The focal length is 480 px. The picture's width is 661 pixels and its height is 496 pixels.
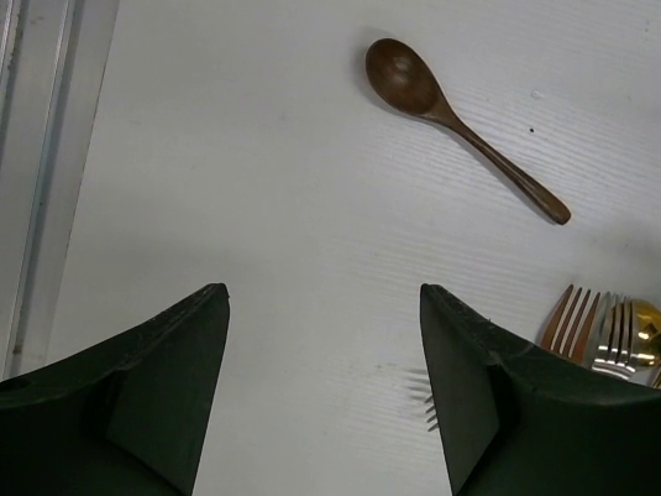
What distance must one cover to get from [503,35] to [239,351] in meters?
0.249

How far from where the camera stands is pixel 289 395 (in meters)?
0.304

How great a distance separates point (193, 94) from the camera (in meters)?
0.275

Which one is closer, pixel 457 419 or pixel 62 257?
pixel 457 419

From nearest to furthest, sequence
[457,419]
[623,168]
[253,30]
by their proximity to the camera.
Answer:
[457,419]
[253,30]
[623,168]

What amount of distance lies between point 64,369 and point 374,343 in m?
0.235

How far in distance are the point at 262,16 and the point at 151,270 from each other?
16.0cm

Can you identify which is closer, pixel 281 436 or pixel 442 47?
pixel 442 47

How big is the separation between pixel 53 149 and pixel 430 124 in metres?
0.224

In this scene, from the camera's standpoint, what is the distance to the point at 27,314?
0.977ft

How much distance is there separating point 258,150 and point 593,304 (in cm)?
23.5

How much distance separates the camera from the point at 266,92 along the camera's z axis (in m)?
0.278

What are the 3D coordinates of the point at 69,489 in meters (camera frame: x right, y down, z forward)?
(-0.036, 0.034, 0.068)

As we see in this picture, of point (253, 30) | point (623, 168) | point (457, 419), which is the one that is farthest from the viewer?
point (623, 168)

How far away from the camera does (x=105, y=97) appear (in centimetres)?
27.1

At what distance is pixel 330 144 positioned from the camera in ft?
0.935

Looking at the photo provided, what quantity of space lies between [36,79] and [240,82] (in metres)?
0.119

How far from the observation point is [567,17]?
286 millimetres

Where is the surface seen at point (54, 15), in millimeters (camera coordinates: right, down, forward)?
(-157, -133, 274)

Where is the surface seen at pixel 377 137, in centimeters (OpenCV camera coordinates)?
(2.8, -6.5, 28.7)

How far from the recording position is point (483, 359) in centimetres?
8.6

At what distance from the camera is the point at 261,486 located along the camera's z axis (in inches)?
12.27

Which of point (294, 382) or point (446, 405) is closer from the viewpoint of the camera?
point (446, 405)
